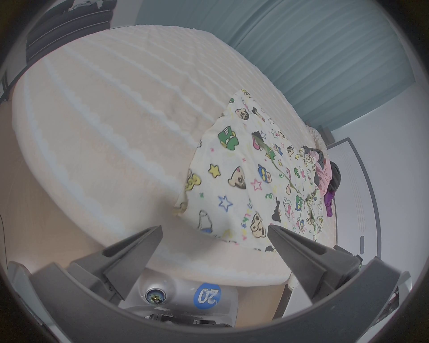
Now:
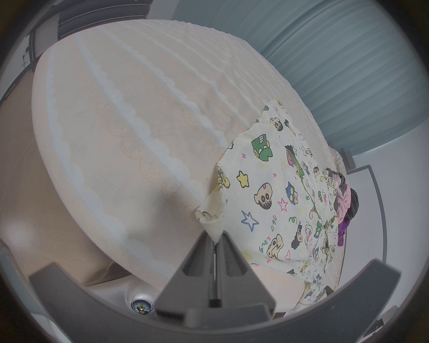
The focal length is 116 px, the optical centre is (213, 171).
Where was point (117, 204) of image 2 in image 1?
[113, 205]
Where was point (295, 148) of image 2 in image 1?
[264, 133]
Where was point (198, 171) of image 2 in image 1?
[171, 168]
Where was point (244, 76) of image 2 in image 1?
[209, 73]
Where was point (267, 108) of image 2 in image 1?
[232, 101]
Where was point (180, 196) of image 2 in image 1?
[160, 190]
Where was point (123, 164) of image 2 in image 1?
[111, 173]
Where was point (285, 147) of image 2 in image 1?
[252, 133]
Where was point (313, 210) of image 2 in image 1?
[289, 185]
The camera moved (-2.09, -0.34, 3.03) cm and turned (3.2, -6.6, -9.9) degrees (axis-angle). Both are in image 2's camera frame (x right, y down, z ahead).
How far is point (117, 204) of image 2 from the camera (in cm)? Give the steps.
Same point in image 1: (113, 205)
Lens distortion: too large to triangulate
Depth by eye ≈ 7.5 cm
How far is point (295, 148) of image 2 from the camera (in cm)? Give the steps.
Same point in image 1: (264, 133)
Lens distortion: too large to triangulate
Depth by eye ≈ 27.6 cm
